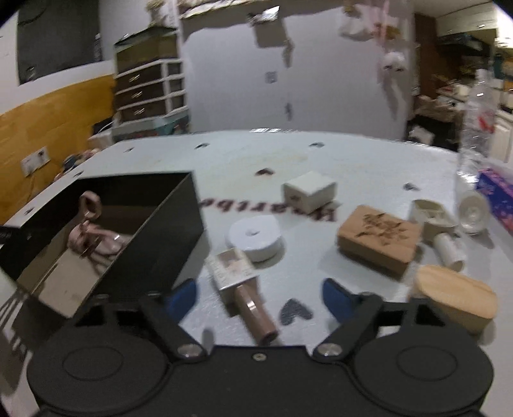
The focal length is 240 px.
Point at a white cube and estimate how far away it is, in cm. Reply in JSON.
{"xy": [312, 190], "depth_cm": 26.3}
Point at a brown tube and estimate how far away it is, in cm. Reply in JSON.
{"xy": [259, 323], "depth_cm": 14.5}
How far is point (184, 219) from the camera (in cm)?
21.4
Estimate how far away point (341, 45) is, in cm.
81.3
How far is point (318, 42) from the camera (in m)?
0.83
